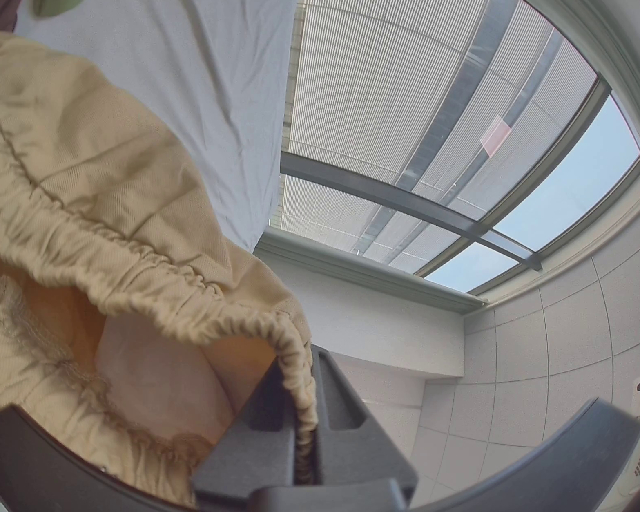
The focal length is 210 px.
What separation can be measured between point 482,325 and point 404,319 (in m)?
1.022

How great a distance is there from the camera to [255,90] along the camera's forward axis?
588mm

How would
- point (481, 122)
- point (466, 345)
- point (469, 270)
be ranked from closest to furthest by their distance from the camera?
point (481, 122)
point (469, 270)
point (466, 345)

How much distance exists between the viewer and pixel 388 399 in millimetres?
2496

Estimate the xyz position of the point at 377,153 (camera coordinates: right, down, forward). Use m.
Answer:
(0.389, -0.660, 1.271)

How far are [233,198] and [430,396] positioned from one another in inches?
131.34

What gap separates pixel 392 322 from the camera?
7.487 feet

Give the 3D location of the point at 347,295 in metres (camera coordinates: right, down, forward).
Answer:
(0.303, 0.431, 2.300)

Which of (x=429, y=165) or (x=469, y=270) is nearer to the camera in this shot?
(x=429, y=165)

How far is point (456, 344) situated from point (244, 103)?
10.178 feet

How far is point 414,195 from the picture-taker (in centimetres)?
148.2

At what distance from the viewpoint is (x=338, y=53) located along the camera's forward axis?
31.07 inches

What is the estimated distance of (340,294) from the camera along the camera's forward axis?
2.285 metres

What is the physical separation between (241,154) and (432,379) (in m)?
3.422

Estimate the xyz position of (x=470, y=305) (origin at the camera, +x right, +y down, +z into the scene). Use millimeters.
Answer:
(1847, 632, 2302)

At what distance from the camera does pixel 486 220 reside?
4.780 ft

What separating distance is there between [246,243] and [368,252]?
1.254 meters

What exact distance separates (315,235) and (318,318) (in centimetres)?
85.0

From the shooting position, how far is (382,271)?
202.7 cm

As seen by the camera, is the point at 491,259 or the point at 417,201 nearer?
the point at 417,201

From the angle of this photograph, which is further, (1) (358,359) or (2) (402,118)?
(1) (358,359)

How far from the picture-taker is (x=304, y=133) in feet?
4.094

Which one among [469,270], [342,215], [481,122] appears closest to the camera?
[481,122]
